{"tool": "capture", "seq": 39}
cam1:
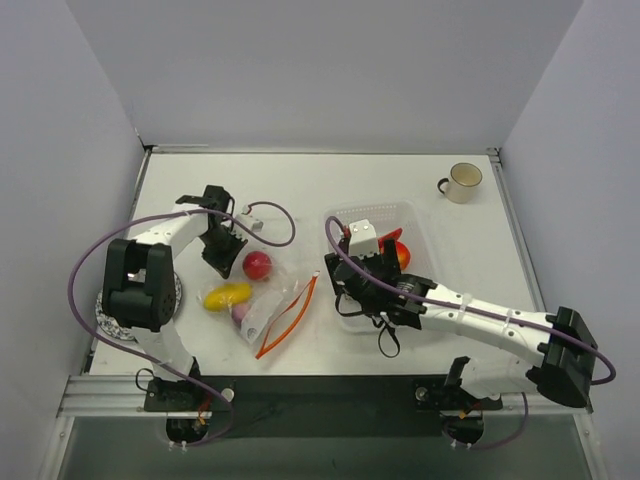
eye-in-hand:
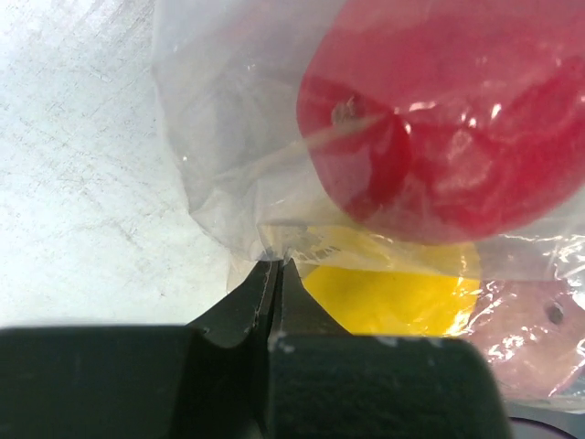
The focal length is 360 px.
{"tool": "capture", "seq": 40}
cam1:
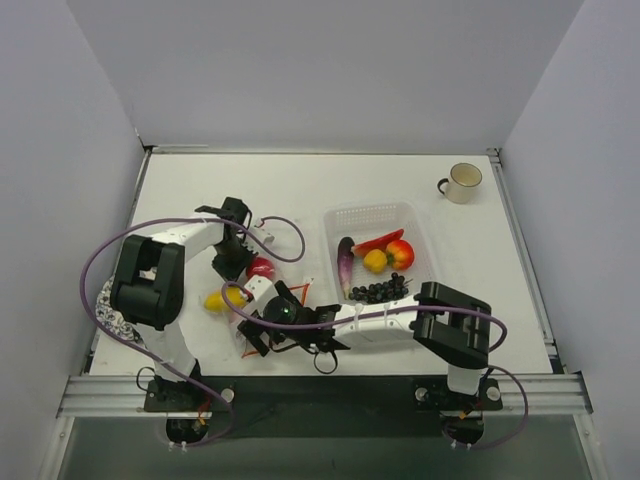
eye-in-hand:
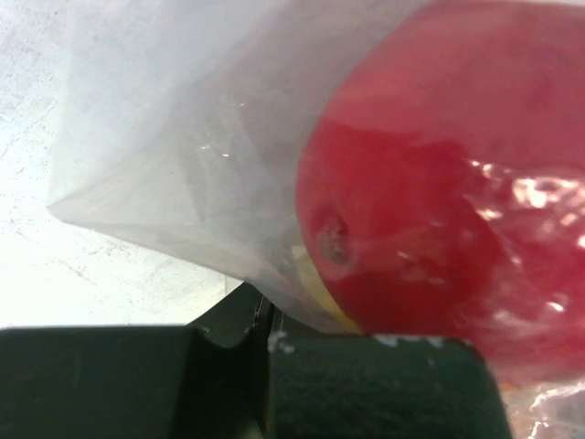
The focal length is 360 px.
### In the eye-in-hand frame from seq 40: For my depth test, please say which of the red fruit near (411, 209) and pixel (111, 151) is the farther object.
Pixel (111, 151).

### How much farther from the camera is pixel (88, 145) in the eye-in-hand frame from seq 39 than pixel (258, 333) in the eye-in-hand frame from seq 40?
2.3 inches.

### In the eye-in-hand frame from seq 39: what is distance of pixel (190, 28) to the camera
About 4.3 inches.

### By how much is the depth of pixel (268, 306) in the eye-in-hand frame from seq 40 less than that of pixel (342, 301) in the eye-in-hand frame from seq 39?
2.3 inches.

